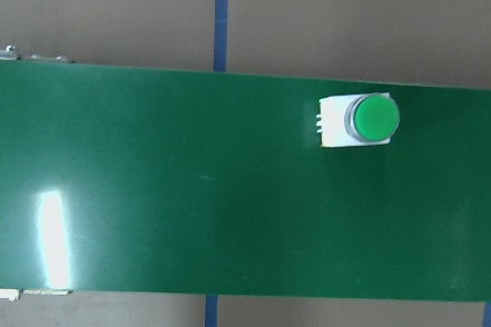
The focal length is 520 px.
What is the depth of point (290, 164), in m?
0.355
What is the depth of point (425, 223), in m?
0.367
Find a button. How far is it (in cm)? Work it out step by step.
Pixel: (357, 121)
Edges: (376, 93), (376, 141)
Size in pixels = 141 - 93 = 48 px
Actual size ≈ 2.9 cm
Depth = focal length × actual size / size in pixels = 520 × 2.9 / 48 = 31.4 cm
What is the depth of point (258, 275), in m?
0.364
